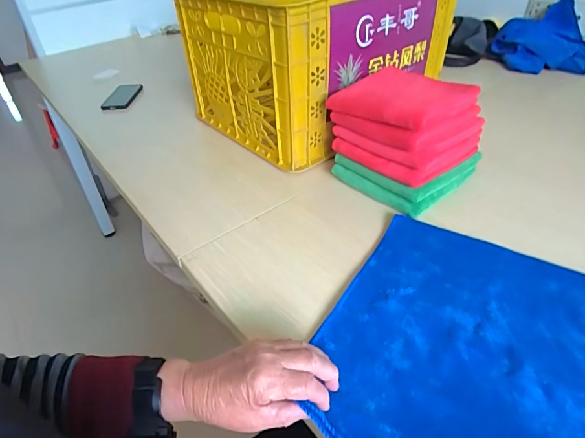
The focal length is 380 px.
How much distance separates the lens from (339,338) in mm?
429

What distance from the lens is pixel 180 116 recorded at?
1.034m

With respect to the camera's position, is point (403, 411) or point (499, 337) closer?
point (403, 411)

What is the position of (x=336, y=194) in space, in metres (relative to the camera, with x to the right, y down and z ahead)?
(0.073, -0.044, 0.653)

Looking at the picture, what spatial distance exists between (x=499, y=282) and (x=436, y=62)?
1.891 feet

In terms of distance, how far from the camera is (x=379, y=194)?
62.6 cm

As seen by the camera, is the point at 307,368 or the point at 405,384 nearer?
the point at 307,368

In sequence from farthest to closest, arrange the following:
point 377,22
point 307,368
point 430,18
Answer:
point 430,18 > point 377,22 > point 307,368

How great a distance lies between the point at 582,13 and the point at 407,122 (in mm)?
1063

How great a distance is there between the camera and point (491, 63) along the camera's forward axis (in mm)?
1177

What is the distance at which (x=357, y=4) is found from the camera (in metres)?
0.617

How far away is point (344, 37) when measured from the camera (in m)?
0.615

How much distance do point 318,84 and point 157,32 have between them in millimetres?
1724

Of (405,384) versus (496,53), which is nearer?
(405,384)

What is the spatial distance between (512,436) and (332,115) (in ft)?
1.549

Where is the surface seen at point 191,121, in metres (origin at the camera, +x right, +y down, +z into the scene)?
(-0.277, -0.267, 0.990)

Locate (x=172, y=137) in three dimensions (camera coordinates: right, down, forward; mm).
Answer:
(-367, -250, 1107)

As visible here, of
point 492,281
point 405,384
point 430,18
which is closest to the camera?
point 405,384

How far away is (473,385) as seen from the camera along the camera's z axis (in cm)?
38.5

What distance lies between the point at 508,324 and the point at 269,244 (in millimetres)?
306

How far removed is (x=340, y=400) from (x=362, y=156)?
376 mm

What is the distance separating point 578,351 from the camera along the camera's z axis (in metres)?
0.416

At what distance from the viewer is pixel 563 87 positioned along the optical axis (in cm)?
101.4
